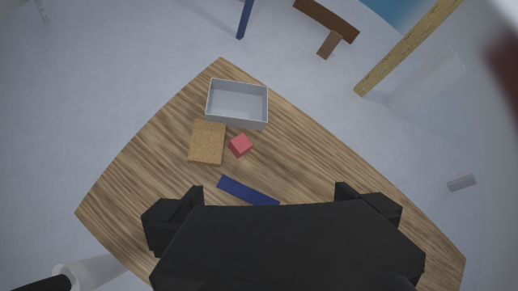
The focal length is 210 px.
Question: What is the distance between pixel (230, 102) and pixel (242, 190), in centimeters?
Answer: approx. 23.2 cm

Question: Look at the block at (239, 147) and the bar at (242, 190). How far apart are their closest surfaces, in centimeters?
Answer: approx. 5.0 cm

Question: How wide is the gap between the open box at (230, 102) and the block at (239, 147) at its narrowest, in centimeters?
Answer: approx. 3.0 cm

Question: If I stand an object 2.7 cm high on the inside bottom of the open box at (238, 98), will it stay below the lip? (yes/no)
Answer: yes

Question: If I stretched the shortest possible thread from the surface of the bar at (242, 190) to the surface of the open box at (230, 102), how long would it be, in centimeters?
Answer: approx. 12.3 cm

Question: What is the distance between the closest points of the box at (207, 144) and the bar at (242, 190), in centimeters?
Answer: approx. 1.7 cm

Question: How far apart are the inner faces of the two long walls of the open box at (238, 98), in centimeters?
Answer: approx. 10.5 cm

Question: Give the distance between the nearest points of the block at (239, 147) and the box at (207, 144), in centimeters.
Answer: approx. 1.3 cm

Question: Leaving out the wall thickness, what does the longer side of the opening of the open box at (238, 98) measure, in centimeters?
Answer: approx. 14.5 cm

